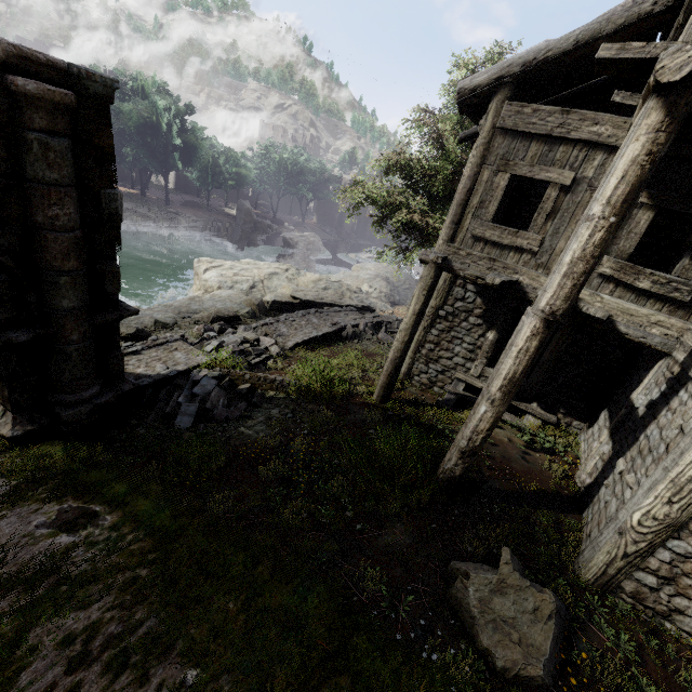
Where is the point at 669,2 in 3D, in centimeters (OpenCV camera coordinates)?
(467, -495, 499)

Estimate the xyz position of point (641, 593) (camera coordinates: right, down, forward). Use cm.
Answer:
(390, 326, 457)

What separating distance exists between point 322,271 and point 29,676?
4249 centimetres

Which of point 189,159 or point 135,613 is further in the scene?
point 189,159

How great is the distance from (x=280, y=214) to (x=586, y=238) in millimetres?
71033

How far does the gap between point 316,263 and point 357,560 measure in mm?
45596

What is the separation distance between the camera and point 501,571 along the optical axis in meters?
4.28

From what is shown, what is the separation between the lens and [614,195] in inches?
156

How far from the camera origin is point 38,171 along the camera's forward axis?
15.5 feet

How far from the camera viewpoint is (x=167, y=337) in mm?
10492

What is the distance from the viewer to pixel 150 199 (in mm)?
42250

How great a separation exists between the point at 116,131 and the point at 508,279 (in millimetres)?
46848

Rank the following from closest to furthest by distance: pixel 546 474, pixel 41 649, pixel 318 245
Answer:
pixel 41 649
pixel 546 474
pixel 318 245

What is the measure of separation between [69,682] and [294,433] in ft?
15.9

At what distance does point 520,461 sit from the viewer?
7633mm

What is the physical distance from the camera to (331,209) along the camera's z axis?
7050 centimetres

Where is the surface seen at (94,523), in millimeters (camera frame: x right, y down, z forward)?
(-3264, 2309, 4492)

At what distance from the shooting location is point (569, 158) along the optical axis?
6.13 meters

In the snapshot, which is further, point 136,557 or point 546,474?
point 546,474

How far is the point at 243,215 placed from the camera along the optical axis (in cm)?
4775

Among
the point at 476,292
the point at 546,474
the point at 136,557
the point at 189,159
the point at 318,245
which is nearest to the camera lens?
the point at 136,557

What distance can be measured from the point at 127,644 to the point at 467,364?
9189 mm

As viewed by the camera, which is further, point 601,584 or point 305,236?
point 305,236
